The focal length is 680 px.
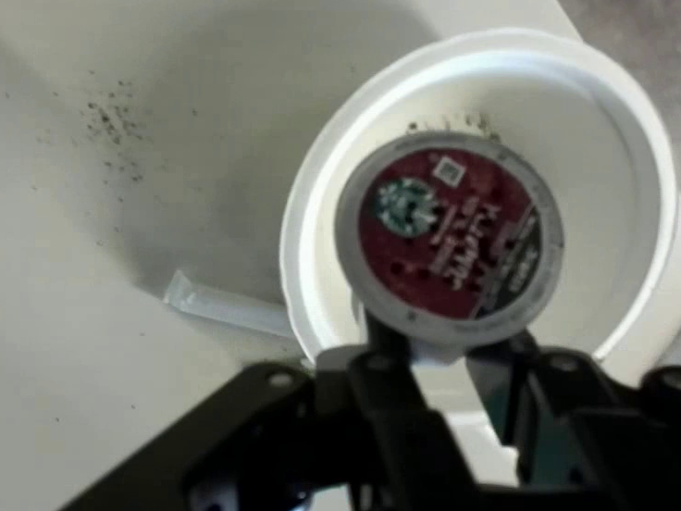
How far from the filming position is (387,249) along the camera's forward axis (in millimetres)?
142

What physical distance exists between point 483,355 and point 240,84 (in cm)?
16.0

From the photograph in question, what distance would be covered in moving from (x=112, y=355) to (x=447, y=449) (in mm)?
226

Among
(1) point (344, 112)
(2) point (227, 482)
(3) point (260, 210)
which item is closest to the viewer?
(2) point (227, 482)

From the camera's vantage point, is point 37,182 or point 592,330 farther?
point 592,330

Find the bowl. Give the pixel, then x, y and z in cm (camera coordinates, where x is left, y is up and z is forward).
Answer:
(601, 204), at (-10.9, 2.1, 29.1)

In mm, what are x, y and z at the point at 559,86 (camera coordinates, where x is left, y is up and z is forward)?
(-80, 62, 256)

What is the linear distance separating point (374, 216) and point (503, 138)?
17.3cm

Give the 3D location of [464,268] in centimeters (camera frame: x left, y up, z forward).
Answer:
(-2.6, -0.3, 14.3)

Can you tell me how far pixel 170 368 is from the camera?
29.9 centimetres

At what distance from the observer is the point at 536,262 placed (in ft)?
0.464

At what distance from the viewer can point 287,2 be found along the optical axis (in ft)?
0.855

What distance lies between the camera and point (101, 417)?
0.299 m

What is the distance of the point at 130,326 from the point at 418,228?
0.183m

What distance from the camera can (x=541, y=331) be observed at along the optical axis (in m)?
0.297

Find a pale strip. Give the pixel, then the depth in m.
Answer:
(233, 307), 0.293 m

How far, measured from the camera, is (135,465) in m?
0.097

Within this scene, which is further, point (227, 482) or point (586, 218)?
point (586, 218)

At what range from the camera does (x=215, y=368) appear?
30.4 centimetres
